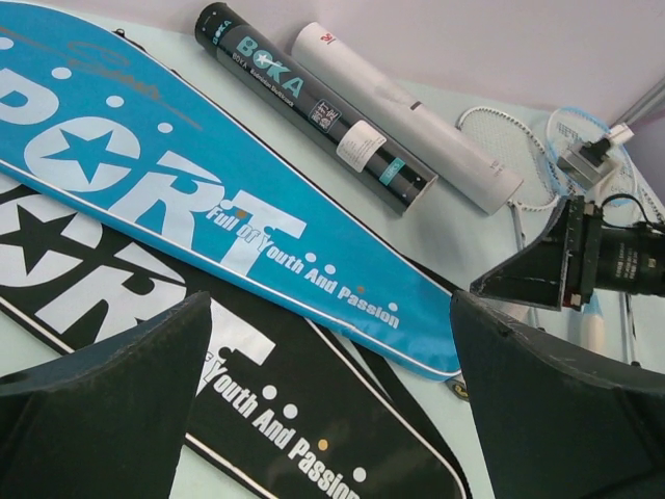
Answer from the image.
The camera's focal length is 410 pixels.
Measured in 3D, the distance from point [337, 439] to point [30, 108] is 44 cm.
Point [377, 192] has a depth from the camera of 52 cm.
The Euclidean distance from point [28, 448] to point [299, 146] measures 51 cm.
